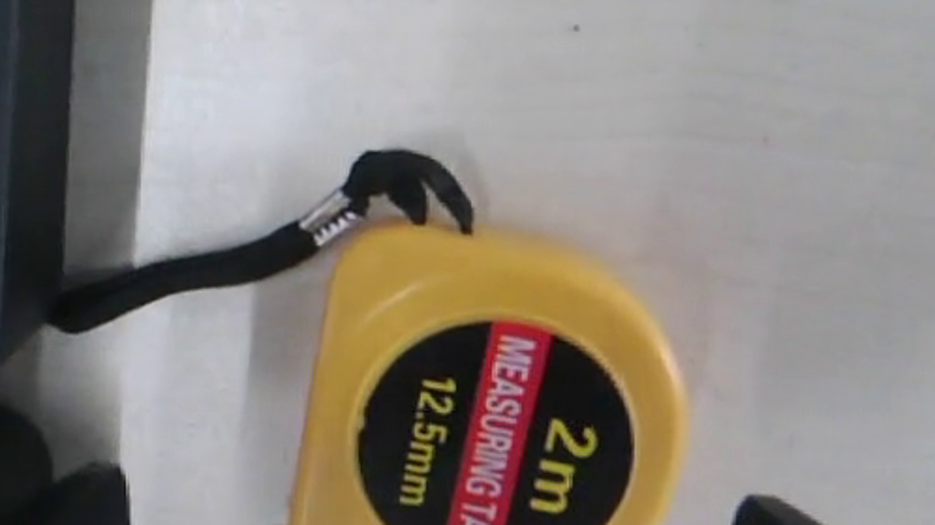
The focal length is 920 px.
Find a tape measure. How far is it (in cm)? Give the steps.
Location: (494, 422)
Edge pixels: (314, 380), (677, 478)
Span in the image = sqrt((677 - 314)**2 + (478 - 380)**2) = 376 px
Actual span ~ 5.5 cm
Depth = focal length * actual span / span in the image = 920 * 5.5 / 376 = 13.5 cm
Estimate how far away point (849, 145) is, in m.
0.141
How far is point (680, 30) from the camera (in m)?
0.139
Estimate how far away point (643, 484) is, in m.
0.136
